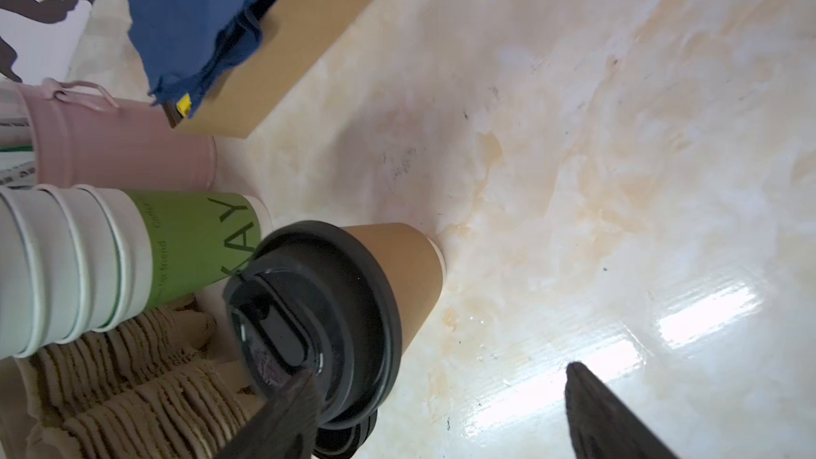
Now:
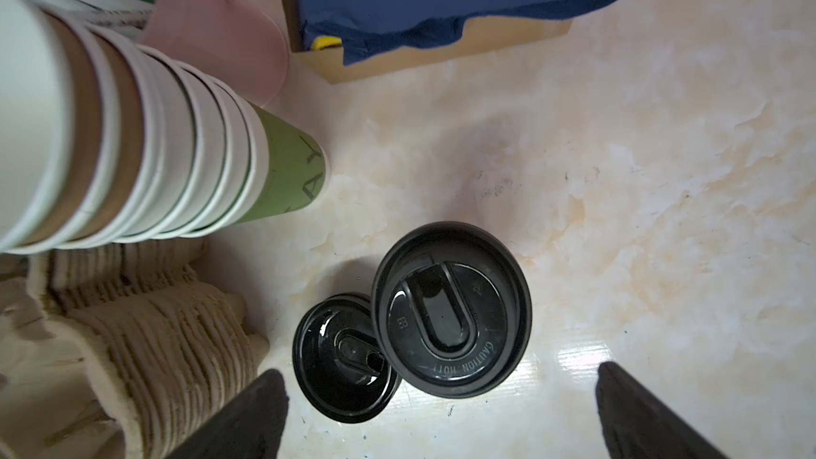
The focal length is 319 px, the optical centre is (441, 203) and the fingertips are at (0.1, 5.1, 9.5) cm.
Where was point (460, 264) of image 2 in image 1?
[270, 271]
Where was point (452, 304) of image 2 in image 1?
[284, 317]
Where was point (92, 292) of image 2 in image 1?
[88, 398]
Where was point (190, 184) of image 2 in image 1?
[35, 291]
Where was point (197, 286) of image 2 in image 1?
[190, 364]
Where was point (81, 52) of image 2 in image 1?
out of view
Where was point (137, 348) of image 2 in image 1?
[113, 439]
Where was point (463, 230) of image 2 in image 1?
[290, 232]
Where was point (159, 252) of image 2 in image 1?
[150, 344]
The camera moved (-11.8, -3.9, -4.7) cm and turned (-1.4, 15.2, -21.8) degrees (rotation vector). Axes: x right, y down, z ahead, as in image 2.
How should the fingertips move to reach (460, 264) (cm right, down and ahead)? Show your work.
In image 1: (270, 271)
Lens distortion: small
Corrected for the turn = (270, 271) rotated by (1.4, -15.2, 21.8) degrees = (126, 176)
Shift in x = 126 − 460 = -334 px
Pixels from centre = 126 − 441 = -315 px
Depth = (focal length × move right − pixels from centre × move ahead) ÷ shift = (319 × (-11.8) − (-315) × (-4.7)) ÷ (-334) = (-3764.2 − 1480.5) ÷ (-334) = -5244.7 ÷ (-334) = 15.7 cm
Right of the camera ≈ 0.9 cm
Down from the camera ≈ 2.8 cm
From the fingertips = (right, down, depth) − fingertips = (0.9, 2.8, 15.7) − (0.1, 5.1, 9.5) = (0.8, -2.3, 6.2) cm
Between the fingers? no
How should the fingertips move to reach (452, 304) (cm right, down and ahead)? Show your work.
In image 1: (284, 317)
Lens distortion: small
Corrected for the turn = (284, 317) rotated by (1.4, -15.2, 21.8) degrees = (124, 234)
Shift in x = 124 − 452 = -328 px
Pixels from centre = 124 − 441 = -317 px
Depth = (focal length × move right − pixels from centre × move ahead) ÷ shift = (319 × (-11.8) − (-317) × (-4.7)) ÷ (-328) = (-3764.2 − 1489.9) ÷ (-328) = -5254.1 ÷ (-328) = 16.0 cm
Right of the camera ≈ 0.6 cm
Down from the camera ≈ 4.7 cm
From the fingertips = (right, down, depth) − fingertips = (0.6, 4.7, 16.0) − (0.1, 5.1, 9.5) = (0.5, -0.4, 6.5) cm
Between the fingers? no
